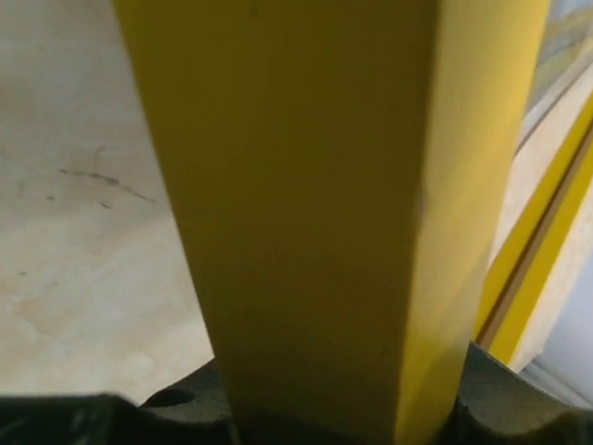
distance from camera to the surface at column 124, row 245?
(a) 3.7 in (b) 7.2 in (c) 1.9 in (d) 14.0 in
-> (b)
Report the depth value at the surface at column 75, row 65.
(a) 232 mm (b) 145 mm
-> (b)
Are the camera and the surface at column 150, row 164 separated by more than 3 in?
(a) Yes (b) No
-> (a)
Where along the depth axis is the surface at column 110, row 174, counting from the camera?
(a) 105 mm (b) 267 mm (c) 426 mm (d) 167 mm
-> (d)
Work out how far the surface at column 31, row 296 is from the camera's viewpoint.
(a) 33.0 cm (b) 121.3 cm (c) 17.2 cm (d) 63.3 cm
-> (c)
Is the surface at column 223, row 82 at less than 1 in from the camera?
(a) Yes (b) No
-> (b)
